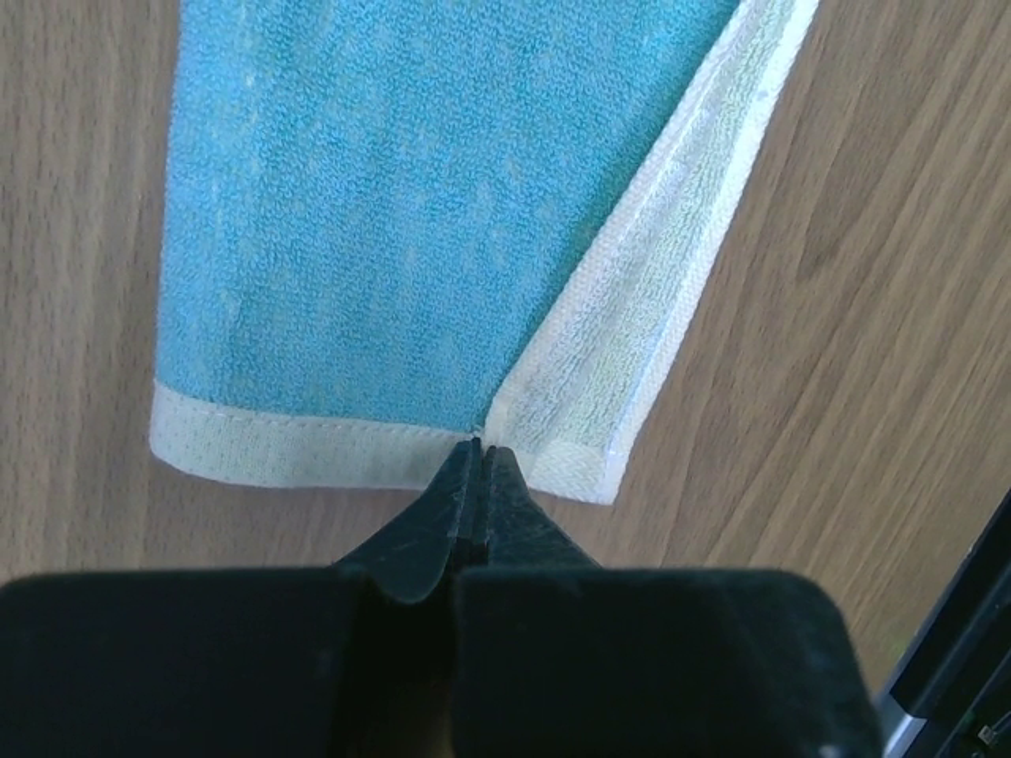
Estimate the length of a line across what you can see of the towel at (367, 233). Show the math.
True size ≈ 12.6 cm
Opposite edges: (165, 224), (714, 251)
Size in pixels = √((714 - 165)² + (251 - 224)²) = 550 px
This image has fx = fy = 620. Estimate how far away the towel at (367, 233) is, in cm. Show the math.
Depth = focal length × true size / size in pixels = 620 × 12.6 / 550 = 14.2 cm
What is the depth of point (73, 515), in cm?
15.3
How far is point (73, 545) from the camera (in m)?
0.155
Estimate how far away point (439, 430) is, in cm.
15.9
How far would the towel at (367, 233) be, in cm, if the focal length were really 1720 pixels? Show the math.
Depth = focal length × true size / size in pixels = 1720 × 12.6 / 550 = 39.4 cm
